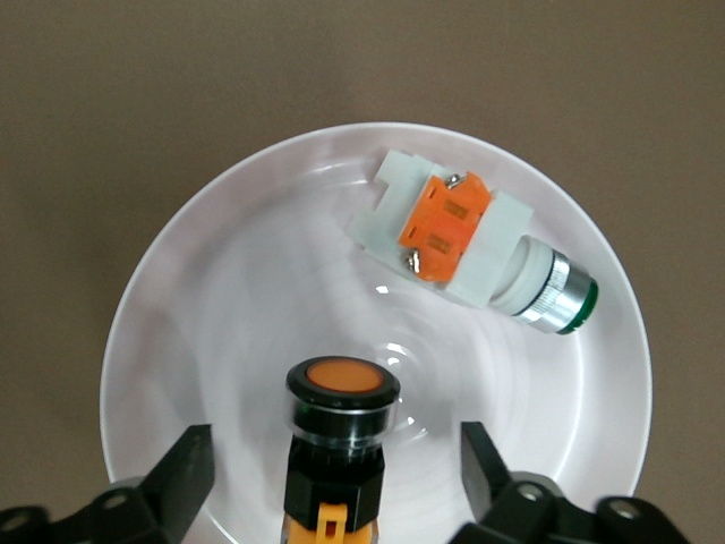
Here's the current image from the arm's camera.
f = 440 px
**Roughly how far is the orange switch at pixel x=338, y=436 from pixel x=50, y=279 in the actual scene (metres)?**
0.115 m

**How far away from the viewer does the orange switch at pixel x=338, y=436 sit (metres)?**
0.119 m

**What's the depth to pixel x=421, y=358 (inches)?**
6.4 in

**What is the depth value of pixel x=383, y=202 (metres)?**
0.141 m

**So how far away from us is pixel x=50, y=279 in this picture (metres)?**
0.151 m

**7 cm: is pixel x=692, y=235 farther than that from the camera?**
yep

